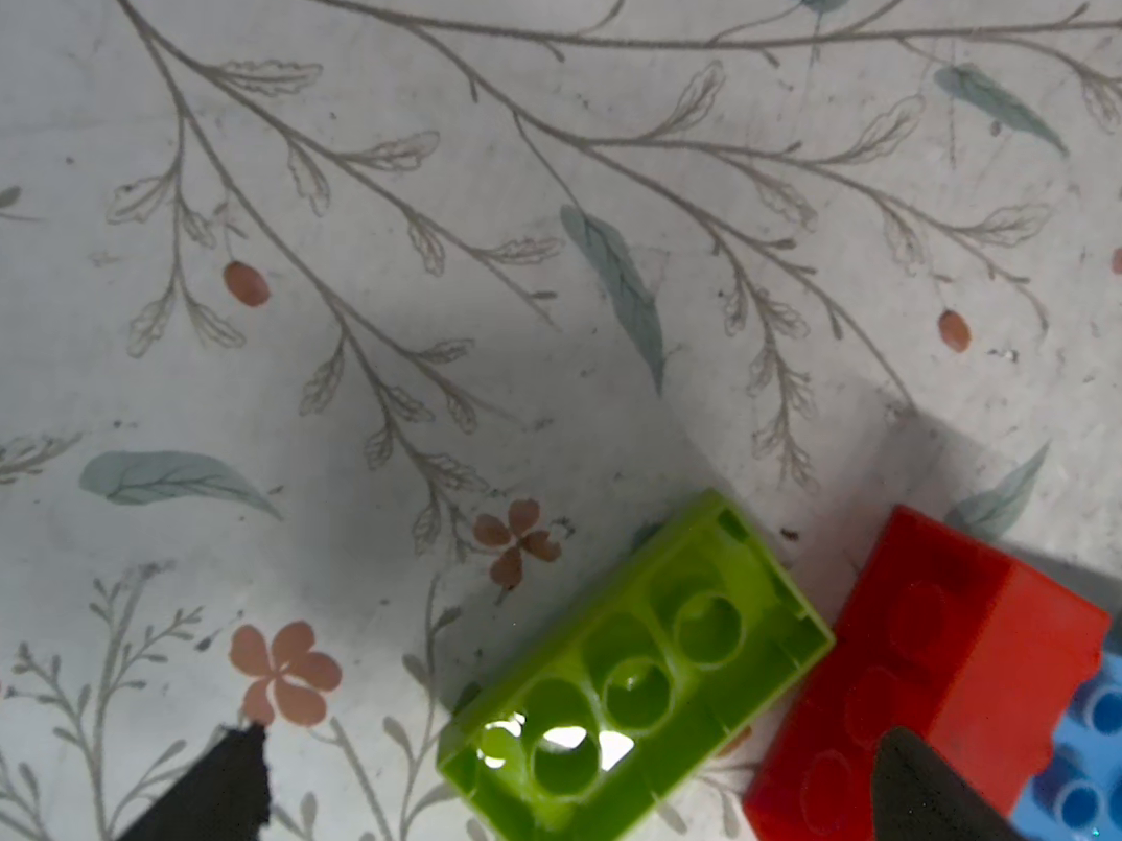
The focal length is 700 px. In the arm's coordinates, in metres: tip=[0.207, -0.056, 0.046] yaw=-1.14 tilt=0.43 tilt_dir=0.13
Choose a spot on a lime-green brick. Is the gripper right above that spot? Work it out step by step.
Lime-green brick: pixel (700, 634)
Spot straight below the gripper: (544, 680)
Gap right in the image ≈ 0.027 m
Gap up in the image ≈ 0.006 m
Image right, in the arm's axes = (cos(yaw), sin(yaw)) = (cos(-1.14), sin(-1.14)) = (0.418, -0.909)
Image up, in the arm's axes = (-sin(yaw), cos(yaw)) = (0.909, 0.418)
Move = gap right × image right + gap up × image up = 0.027 × (0.418, -0.909) + 0.006 × (0.909, 0.418) = (0.017, -0.022) m
New position = tip + move = (0.207, -0.056) + (0.017, -0.022) = (0.224, -0.078) m
Length of the move = √(0.017² + (-0.022)²) = 0.028 m
Lined up (within 0.02 m)? 0.028 ≥ 0.02, so no
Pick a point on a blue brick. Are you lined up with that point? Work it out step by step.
Blue brick: pixel (1097, 812)
Spot straight below the gripper: (544, 680)
Gap right in the image ≈ 0.092 m
Gap up in the image ≈ -0.022 m
Image right, in the arm's axes = (cos(yaw), sin(yaw)) = (cos(-1.14), sin(-1.14)) = (0.418, -0.909)
Image up, in the arm's axes = (-sin(yaw), cos(yaw)) = (0.909, 0.418)
Move = gap right × image right + gap up × image up = 0.092 × (0.418, -0.909) + (-0.022) × (0.909, 0.418) = (0.018, -0.093) m
New position = tip + move = (0.207, -0.056) + (0.018, -0.093) = (0.225, -0.149) m
Length of the move = √(0.018² + (-0.093)²) = 0.095 m
Lined up (within 0.02 m)? 0.095 ≥ 0.02, so no
